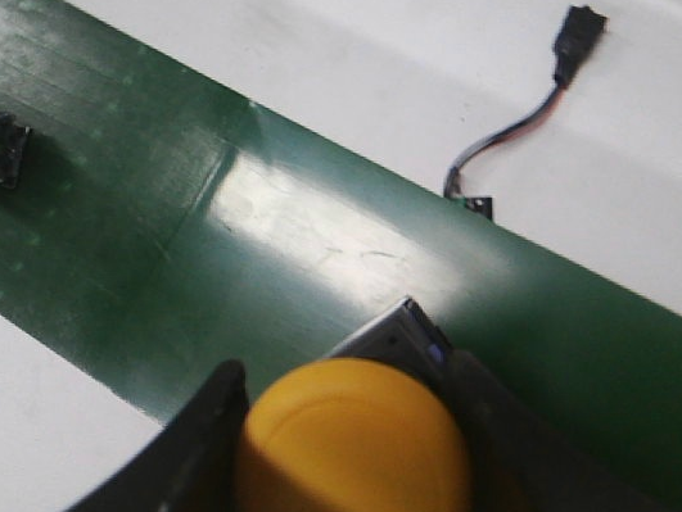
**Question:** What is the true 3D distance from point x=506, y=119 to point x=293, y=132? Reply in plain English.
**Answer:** From point x=506, y=119 to point x=293, y=132 it is 123 mm.

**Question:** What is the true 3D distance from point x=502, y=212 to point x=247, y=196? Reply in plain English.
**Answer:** From point x=502, y=212 to point x=247, y=196 it is 136 mm.

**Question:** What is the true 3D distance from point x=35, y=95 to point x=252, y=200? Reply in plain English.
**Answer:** From point x=35, y=95 to point x=252, y=200 it is 129 mm.

